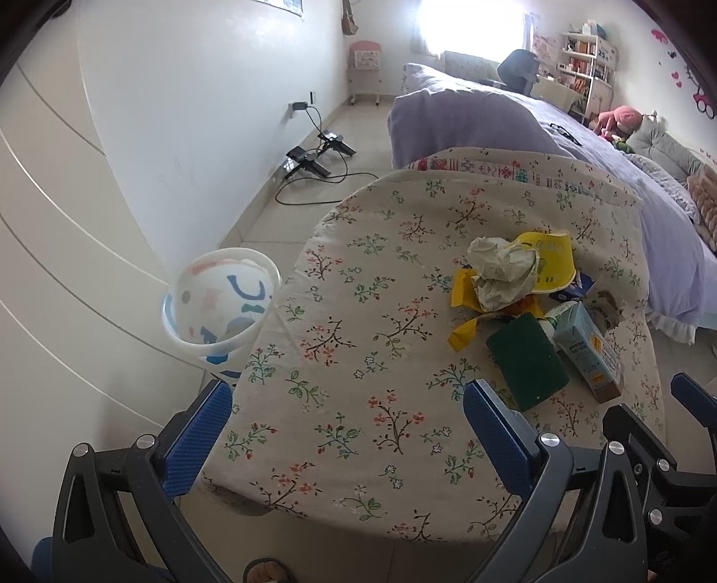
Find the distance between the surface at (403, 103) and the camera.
35.7 cm

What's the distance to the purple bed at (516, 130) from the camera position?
29.9 cm

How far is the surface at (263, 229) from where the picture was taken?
100.4 cm

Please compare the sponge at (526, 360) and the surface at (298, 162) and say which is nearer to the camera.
the sponge at (526, 360)

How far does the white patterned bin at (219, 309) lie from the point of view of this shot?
49.5 cm

